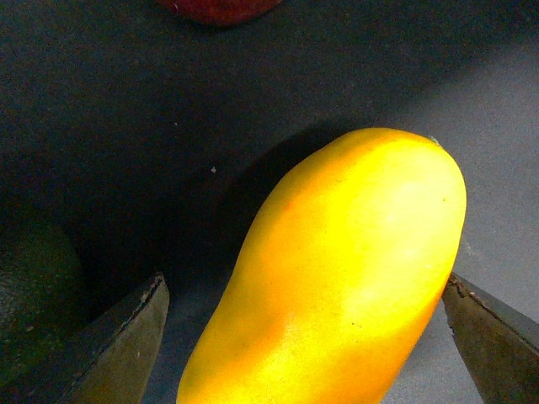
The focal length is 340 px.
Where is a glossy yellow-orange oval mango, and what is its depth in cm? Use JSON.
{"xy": [337, 269], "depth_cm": 8.5}
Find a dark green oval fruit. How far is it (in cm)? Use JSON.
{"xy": [34, 287], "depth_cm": 9.7}
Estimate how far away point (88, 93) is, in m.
0.145
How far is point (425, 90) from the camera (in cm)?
14.2
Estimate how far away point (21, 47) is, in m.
0.147
